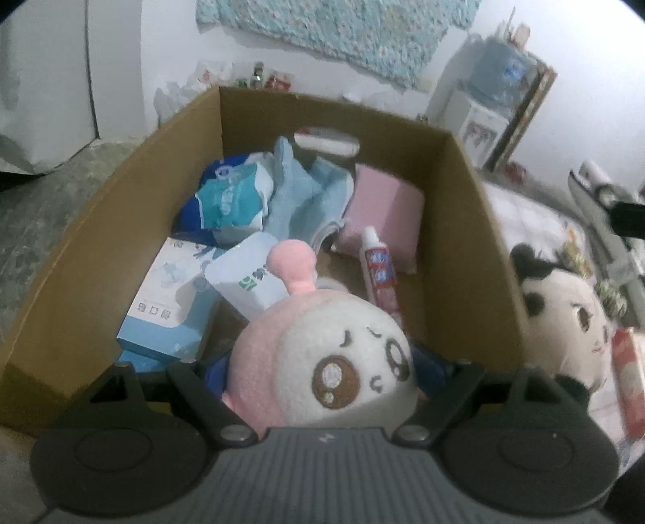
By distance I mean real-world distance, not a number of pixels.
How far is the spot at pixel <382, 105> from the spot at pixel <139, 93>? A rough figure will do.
1206 mm
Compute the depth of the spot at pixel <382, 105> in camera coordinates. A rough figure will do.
1426 mm
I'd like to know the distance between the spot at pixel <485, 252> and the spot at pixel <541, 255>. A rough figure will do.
281 mm
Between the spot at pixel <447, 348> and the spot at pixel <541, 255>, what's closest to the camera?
the spot at pixel <447, 348>
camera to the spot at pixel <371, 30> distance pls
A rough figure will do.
1112 mm
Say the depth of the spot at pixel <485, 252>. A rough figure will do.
207 mm
